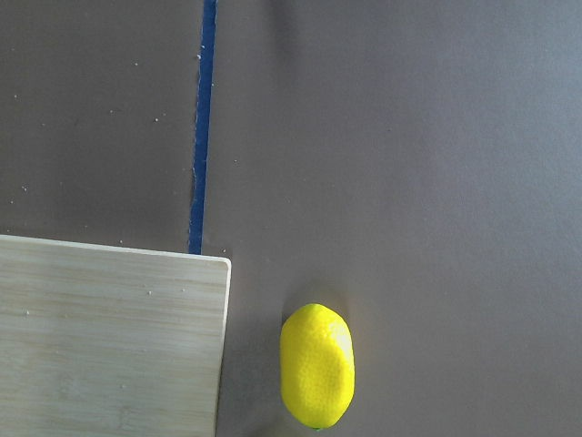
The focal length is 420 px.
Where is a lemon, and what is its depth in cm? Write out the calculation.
Pixel: (318, 375)
Edge pixels: (281, 365), (354, 365)
Apparent size = 354 - 281 = 73 px
Physical size: about 5.1 cm
Depth = focal length * physical size / apparent size = 420 * 5.1 / 73 = 29.3 cm
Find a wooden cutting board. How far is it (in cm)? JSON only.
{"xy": [112, 331], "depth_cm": 31.2}
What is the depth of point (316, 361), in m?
0.28
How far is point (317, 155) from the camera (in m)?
0.32
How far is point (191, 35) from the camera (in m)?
0.32
